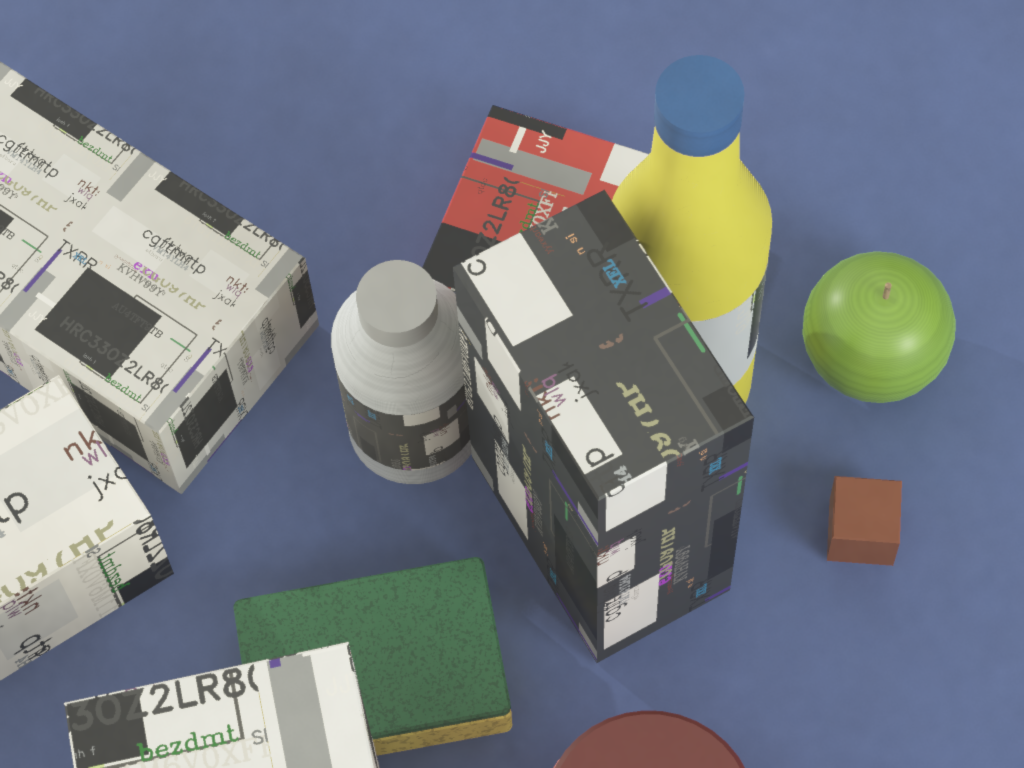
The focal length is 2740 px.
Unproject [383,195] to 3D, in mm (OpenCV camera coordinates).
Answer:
(-55, -80, 1169)

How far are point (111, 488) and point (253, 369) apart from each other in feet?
0.297

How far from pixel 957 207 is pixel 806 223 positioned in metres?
0.064

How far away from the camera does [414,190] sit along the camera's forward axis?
1.170 meters

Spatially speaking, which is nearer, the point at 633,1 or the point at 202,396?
the point at 202,396

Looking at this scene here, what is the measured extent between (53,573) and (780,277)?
32.9cm

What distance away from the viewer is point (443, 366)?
40.80 inches

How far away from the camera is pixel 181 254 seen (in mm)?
1088

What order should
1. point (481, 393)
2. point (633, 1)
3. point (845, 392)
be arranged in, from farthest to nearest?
point (633, 1) → point (845, 392) → point (481, 393)

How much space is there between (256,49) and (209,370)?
19.4cm

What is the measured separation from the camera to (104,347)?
1072 mm

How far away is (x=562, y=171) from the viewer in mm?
1139

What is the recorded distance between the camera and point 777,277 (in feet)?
3.768

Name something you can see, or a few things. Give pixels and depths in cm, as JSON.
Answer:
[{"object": "cube", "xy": [864, 520], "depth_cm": 107.5}, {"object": "bottle", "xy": [402, 374], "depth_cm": 103.2}]

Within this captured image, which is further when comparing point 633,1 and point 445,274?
point 633,1

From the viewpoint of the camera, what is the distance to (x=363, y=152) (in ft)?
3.864

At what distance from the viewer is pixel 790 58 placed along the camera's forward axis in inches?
46.91

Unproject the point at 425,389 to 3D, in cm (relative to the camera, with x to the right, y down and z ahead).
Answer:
(-3.3, 0.2, 103.7)
